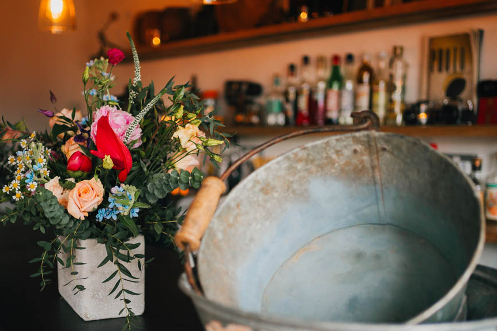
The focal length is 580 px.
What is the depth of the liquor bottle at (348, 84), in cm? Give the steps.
Edges: (351, 52), (345, 124)
Physical size ≈ 32.1 cm
Apparent size = sqrt((351 - 345)^2 + (124 - 52)^2) = 72 px
Depth = focal length * physical size / apparent size = 580 * 32.1 / 72 = 258.6 cm
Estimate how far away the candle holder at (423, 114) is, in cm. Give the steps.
Edges: (423, 101), (422, 125)
Physical size ≈ 9.5 cm
Apparent size = sqrt((423 - 422)^2 + (125 - 101)^2) = 24 px
Depth = focal length * physical size / apparent size = 580 * 9.5 / 24 = 229.6 cm
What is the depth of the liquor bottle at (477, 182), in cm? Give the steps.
Edges: (478, 157), (481, 203)
Physical size ≈ 18.2 cm
Apparent size = sqrt((481 - 478)^2 + (203 - 157)^2) = 46 px
Depth = focal length * physical size / apparent size = 580 * 18.2 / 46 = 229.5 cm
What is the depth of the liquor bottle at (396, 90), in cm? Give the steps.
Edges: (399, 45), (394, 125)
Physical size ≈ 33.8 cm
Apparent size = sqrt((399 - 394)^2 + (125 - 45)^2) = 80 px
Depth = focal length * physical size / apparent size = 580 * 33.8 / 80 = 245.1 cm
